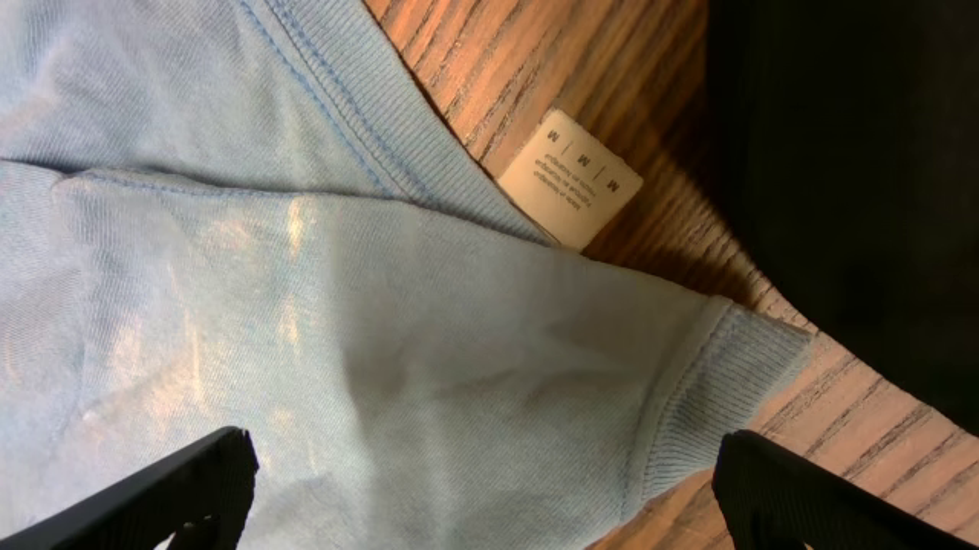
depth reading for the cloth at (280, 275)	13 cm
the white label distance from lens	11 cm
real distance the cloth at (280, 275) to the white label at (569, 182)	8 cm
